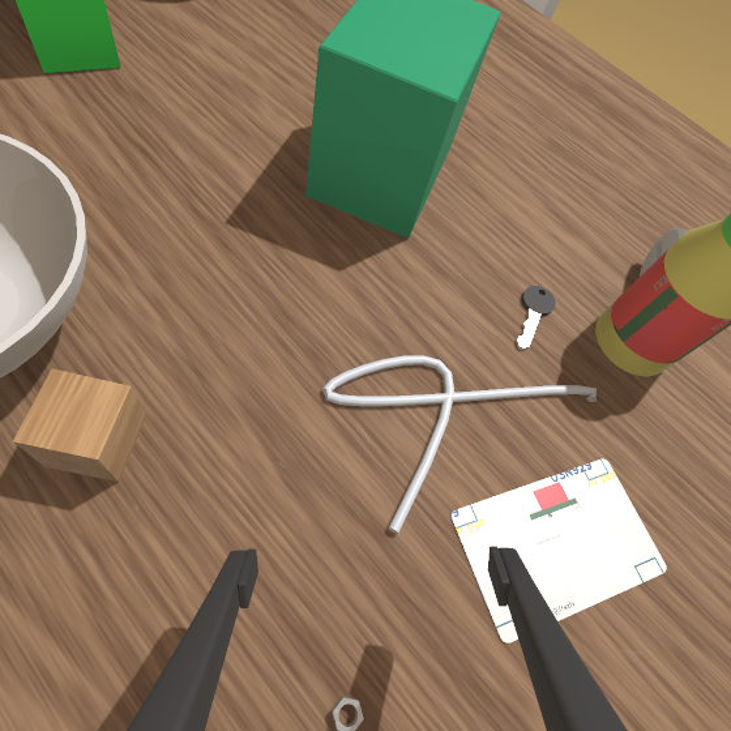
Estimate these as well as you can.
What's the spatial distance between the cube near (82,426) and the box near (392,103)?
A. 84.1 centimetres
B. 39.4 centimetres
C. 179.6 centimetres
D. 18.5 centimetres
D. 18.5 centimetres

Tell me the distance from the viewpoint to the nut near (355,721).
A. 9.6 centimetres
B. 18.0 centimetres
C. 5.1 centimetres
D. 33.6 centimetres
B. 18.0 centimetres

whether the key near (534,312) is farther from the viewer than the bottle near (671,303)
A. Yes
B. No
A. Yes

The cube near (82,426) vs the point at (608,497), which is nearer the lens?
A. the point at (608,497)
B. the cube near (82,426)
B. the cube near (82,426)

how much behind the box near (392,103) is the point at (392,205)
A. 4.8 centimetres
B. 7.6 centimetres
A. 4.8 centimetres

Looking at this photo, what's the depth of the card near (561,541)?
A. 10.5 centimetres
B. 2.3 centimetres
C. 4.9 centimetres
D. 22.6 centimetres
D. 22.6 centimetres

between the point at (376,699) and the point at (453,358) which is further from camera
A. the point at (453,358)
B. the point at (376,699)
A. the point at (453,358)

